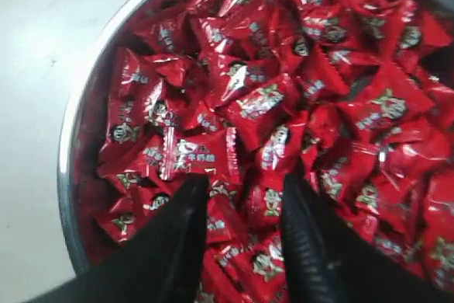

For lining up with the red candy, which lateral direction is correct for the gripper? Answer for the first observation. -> Right
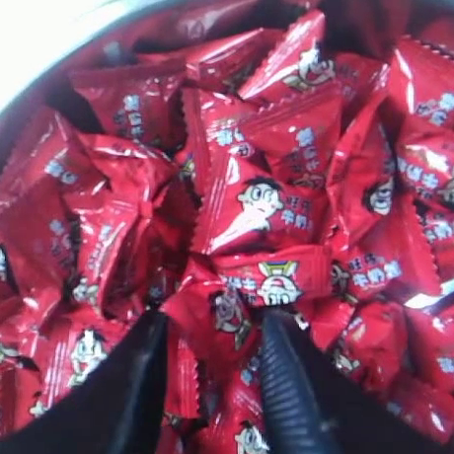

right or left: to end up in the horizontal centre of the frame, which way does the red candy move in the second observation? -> Right
